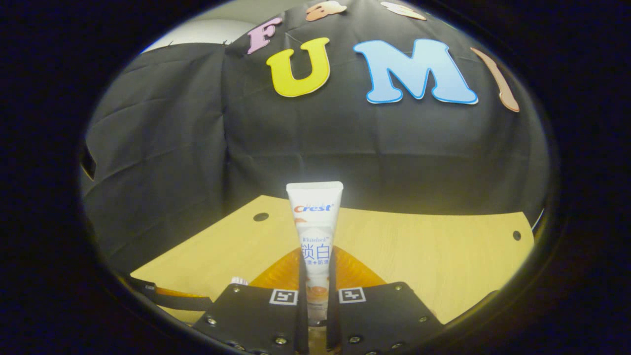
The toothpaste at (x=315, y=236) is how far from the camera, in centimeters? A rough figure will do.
11 cm
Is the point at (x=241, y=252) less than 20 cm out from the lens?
no
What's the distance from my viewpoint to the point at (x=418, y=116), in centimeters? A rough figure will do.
34 cm
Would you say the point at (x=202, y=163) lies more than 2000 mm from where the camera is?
no
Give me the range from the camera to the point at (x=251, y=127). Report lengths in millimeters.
674 mm
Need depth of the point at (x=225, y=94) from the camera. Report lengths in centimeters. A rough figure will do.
70 cm
